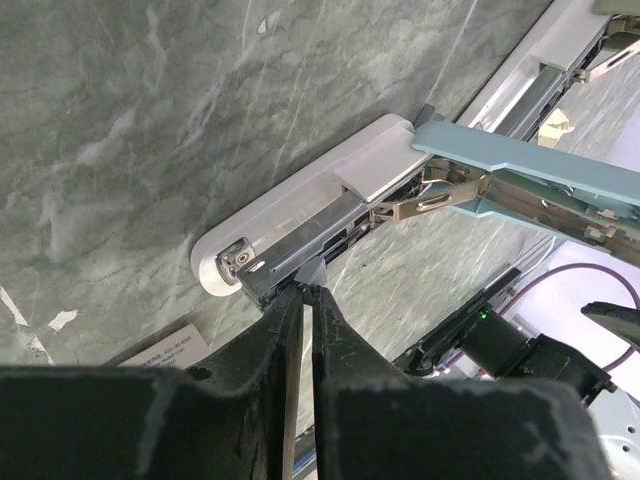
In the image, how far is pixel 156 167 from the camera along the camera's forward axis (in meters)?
0.124

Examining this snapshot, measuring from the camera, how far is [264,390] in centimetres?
6.5

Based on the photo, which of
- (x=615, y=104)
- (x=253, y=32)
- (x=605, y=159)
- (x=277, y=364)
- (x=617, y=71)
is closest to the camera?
(x=277, y=364)

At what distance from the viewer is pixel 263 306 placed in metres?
0.146

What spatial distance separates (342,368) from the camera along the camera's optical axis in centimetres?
8.0

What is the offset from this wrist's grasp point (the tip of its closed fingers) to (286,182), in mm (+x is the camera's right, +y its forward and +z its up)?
(-8, 10, 40)

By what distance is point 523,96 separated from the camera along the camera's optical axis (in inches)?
8.49

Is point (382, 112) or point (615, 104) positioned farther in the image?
point (615, 104)

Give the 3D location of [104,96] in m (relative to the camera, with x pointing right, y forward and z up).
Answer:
(-0.051, 0.103, 0.034)

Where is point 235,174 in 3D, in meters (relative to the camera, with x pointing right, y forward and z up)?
(-0.028, 0.145, 0.022)

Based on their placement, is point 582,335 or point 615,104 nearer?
point 615,104

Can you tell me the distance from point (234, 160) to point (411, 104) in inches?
3.48

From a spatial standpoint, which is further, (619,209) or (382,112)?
(382,112)

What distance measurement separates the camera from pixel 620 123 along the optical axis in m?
0.484

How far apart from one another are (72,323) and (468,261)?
1.094ft

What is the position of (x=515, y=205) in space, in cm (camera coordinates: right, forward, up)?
(7.2, 15.7, 1.3)

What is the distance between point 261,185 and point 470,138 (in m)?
0.079

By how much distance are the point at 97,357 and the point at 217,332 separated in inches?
2.05

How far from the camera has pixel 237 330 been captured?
7.99 inches

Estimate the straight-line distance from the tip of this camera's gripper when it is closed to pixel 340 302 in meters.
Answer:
0.114

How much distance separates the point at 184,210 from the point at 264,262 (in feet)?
0.101

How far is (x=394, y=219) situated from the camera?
0.161 metres

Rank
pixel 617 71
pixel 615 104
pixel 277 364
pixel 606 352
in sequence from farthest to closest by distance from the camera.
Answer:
pixel 606 352 > pixel 615 104 > pixel 617 71 > pixel 277 364

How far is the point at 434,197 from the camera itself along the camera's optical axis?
15.8cm

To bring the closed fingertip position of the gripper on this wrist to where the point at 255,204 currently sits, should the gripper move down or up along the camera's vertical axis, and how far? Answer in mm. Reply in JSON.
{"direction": "up", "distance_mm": 31}

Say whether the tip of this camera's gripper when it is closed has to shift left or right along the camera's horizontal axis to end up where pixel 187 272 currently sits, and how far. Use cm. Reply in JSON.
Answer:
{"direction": "left", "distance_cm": 4.4}

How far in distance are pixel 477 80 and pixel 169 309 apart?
0.178m
